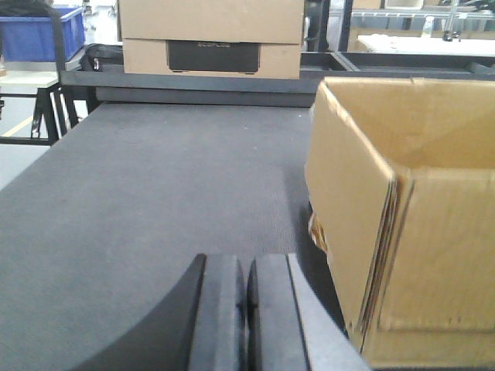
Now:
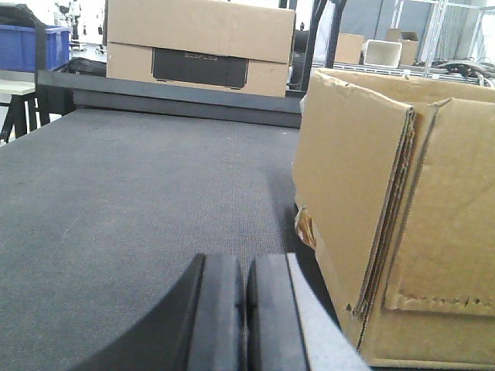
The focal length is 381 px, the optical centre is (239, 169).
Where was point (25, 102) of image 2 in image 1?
[51, 93]
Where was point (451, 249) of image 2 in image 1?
[433, 283]
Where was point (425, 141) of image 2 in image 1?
[406, 204]
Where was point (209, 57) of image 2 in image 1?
[222, 44]
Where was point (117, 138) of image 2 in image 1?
[142, 139]
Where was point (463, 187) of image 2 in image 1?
[441, 238]
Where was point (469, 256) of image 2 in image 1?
[450, 288]
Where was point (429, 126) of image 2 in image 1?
[409, 192]
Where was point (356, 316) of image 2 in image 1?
[357, 332]
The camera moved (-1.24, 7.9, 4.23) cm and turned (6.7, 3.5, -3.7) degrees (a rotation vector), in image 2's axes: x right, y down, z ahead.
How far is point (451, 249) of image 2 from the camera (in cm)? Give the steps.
In image 1: (433, 283)
Lens distortion: small
Corrected for the turn = (433, 283) rotated by (-6.7, -3.5, 3.7) degrees = (403, 341)
Shift in y = 341 − 249 = 92 px
Pixels from centre = 341 − 169 = 172 px
Depth = (focal length × move down − pixels from centre × move ahead) ÷ shift = (381 × 7.9 − 172 × 4.23) ÷ 92 = (3009.9 − 727.56) ÷ 92 = 2282.34 ÷ 92 = 24.8 cm
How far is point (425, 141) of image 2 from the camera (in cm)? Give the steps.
In image 1: (406, 204)
Lens distortion: small
Corrected for the turn = (406, 204) rotated by (-6.7, -3.5, 3.7) degrees = (378, 258)
Shift in y = 258 − 141 = 117 px
Pixels from centre = 258 − 169 = 89 px
Depth = (focal length × move down − pixels from centre × move ahead) ÷ shift = (381 × 7.9 − 89 × 4.23) ÷ 117 = (3009.9 − 376.47) ÷ 117 = 2633.43 ÷ 117 = 22.5 cm
